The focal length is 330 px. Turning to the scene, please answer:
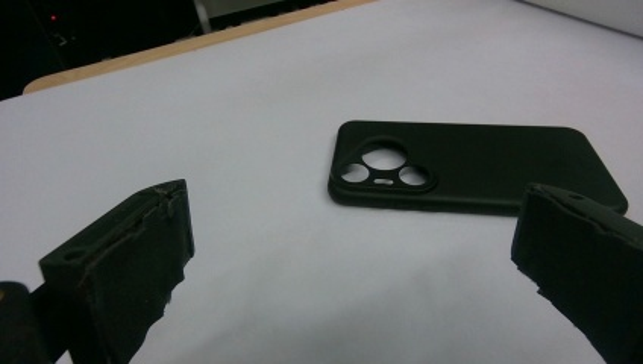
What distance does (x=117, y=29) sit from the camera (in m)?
1.535

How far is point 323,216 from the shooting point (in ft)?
0.647

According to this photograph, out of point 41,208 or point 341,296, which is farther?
point 41,208

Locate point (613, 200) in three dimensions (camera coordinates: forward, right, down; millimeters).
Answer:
(176, 157, 10)

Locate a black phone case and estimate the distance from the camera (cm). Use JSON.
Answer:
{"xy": [470, 170], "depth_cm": 20.0}

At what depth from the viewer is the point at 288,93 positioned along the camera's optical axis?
29.9cm

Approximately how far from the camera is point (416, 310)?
154mm

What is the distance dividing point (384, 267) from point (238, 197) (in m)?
0.102

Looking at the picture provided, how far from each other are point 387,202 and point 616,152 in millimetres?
161

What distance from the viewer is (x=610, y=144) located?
221mm

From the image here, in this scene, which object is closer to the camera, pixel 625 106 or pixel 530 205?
pixel 530 205

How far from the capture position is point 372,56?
0.338m

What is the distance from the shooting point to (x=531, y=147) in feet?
0.691

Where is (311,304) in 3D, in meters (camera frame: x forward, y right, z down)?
(0.160, -0.005, 0.059)

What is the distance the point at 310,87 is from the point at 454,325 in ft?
0.751

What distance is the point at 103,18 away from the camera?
1498mm

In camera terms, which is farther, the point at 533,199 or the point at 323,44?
the point at 323,44

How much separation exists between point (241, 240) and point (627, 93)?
31.4 cm
